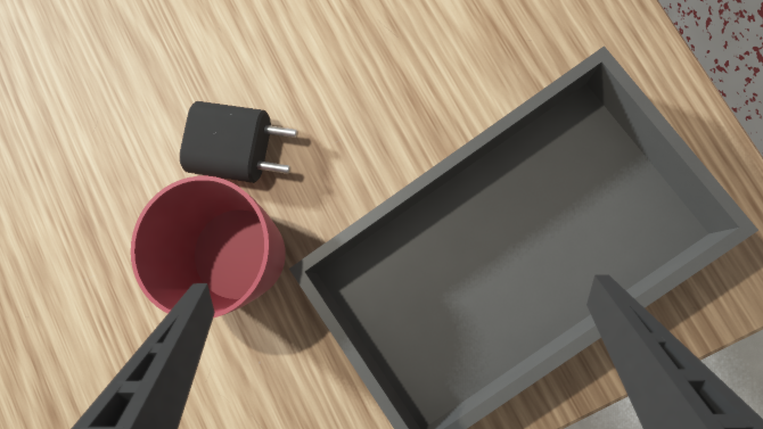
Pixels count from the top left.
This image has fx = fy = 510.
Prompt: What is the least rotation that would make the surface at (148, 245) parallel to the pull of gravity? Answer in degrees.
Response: 7

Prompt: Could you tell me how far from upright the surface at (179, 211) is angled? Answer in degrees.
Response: 9

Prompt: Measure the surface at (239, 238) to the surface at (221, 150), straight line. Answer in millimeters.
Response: 45

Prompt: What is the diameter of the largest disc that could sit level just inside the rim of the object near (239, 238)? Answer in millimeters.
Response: 59

